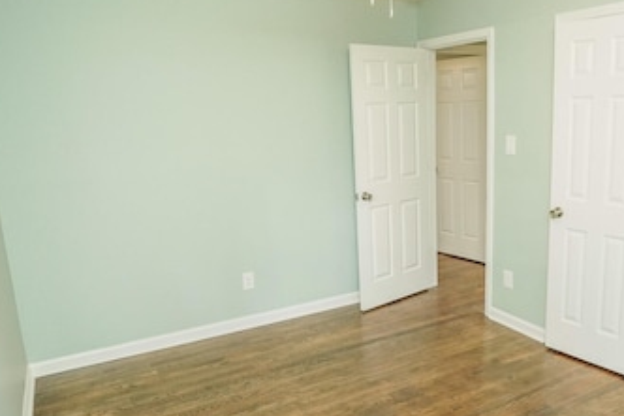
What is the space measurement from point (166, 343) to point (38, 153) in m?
1.44

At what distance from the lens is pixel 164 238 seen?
3703 millimetres

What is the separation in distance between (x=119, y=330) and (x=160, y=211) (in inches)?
32.5

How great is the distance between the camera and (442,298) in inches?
170

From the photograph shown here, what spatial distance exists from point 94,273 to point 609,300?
318 centimetres

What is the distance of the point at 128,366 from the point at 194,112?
1.71 meters

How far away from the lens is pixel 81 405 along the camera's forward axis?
122 inches

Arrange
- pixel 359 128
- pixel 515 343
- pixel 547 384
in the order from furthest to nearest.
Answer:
pixel 359 128 → pixel 515 343 → pixel 547 384

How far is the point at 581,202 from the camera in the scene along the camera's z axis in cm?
293

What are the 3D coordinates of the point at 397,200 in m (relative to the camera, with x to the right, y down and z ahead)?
(0.73, -0.06, 4.23)

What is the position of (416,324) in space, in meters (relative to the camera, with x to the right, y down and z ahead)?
(0.80, 0.87, 3.80)

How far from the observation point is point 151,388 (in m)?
3.21

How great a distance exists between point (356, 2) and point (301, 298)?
7.67ft

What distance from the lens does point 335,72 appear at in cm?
408

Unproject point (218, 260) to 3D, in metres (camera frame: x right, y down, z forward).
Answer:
(-0.63, 0.38, 3.87)

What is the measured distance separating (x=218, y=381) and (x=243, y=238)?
3.55 ft

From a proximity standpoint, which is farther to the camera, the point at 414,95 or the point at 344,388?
the point at 414,95

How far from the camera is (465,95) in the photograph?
17.6ft

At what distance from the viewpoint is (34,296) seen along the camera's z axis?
3.47 m

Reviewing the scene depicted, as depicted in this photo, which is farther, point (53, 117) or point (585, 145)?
point (53, 117)

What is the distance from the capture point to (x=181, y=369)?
342 centimetres

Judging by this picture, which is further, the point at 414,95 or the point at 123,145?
the point at 414,95

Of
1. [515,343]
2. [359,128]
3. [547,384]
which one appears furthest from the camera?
[359,128]
